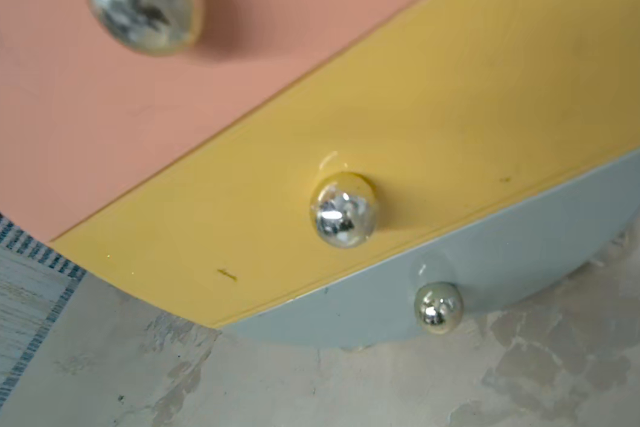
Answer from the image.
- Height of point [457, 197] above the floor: 13.0 cm.
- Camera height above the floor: 22.3 cm.
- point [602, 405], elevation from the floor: 0.0 cm.
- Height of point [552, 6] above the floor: 17.0 cm.
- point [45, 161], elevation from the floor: 20.0 cm.
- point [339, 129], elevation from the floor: 16.8 cm.
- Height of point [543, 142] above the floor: 13.6 cm.
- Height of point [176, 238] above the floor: 16.1 cm.
